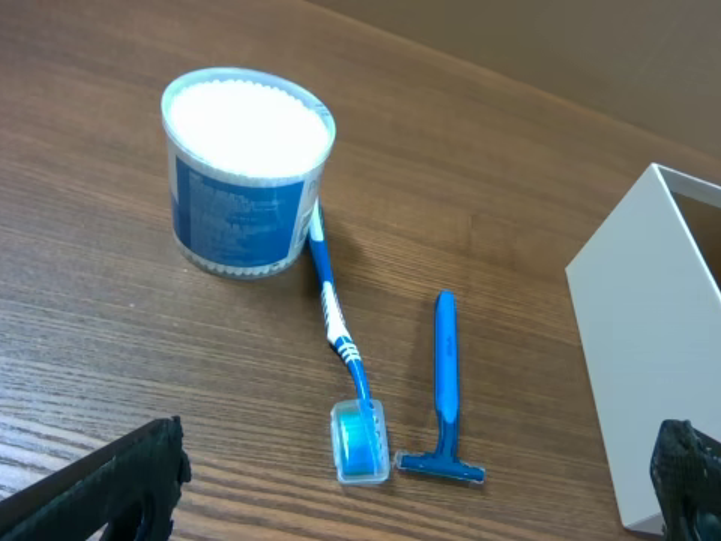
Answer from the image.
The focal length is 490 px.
(1) Along the gripper's forward direction, how far do the fingertips have left to the white-lidded blue jar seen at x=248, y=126?
(A) 112 mm
(B) 251 mm
(C) 168 mm
Solution: C
(2) If the gripper moves 240 mm in the direction it points, is it still short of the blue toothbrush seen at x=358, y=429, or not?
(A) Yes
(B) No
Solution: B
(3) Do I correct left or right to get aligned with the blue toothbrush seen at x=358, y=429?
(A) left
(B) right
Solution: A
(4) Do the fingers need to come up or go down in the wrist cam's view to aim at the white-lidded blue jar?
(A) down
(B) up
Solution: B
(5) Identify whether the white-lidded blue jar is left or right of the gripper in the image.
(A) right
(B) left
Solution: B
